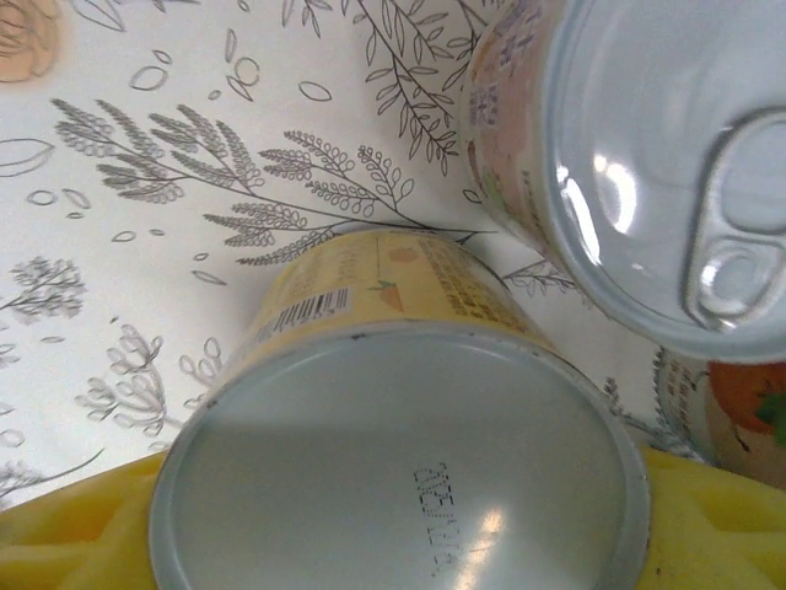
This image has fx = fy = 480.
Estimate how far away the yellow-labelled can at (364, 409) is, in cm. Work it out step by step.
Physical size ~ 5.7 cm
Opposite edges: (198, 409), (608, 409)
Apparent size = 608 - 198 = 410 px
Distance from the camera = focal length * physical size / apparent size = 480 * 5.7 / 410 = 6.7 cm
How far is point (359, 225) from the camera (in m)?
0.13
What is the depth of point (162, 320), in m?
0.13
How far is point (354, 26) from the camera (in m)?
0.11
